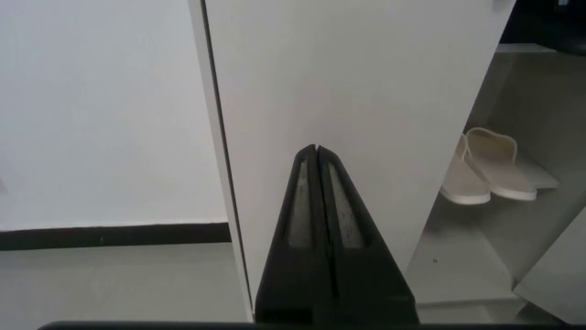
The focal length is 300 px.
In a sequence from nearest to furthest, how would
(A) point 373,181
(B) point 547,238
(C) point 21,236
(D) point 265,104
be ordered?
(D) point 265,104 < (A) point 373,181 < (B) point 547,238 < (C) point 21,236

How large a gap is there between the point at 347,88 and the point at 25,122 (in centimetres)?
58.7

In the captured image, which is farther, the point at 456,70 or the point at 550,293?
the point at 550,293

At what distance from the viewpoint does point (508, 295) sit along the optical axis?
1.657 feet

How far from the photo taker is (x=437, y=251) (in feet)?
1.852

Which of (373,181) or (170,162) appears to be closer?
(373,181)

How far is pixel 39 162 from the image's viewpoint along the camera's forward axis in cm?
57.4

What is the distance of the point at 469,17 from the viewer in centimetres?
21.7

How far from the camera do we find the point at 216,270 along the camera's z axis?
66.3 centimetres

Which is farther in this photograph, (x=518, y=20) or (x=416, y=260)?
(x=416, y=260)

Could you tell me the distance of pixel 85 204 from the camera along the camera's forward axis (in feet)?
2.090

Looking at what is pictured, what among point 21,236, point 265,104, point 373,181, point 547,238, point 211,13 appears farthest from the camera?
point 21,236

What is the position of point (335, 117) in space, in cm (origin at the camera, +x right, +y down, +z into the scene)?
(3.7, -4.3, 25.5)

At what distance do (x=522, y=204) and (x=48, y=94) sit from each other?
2.641 ft

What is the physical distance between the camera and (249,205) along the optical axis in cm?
30.3

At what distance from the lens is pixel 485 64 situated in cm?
23.9

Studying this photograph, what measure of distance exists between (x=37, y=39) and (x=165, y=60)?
18.4cm

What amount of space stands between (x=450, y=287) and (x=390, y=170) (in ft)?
1.147

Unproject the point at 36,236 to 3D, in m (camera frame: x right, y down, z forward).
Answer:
(-0.578, 0.154, 0.676)

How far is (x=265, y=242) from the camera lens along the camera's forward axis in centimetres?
34.3

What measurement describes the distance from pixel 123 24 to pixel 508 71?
0.634 meters

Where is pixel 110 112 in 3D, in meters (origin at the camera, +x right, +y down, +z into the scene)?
(-0.315, -0.098, 0.520)

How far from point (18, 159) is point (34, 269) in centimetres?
26.6
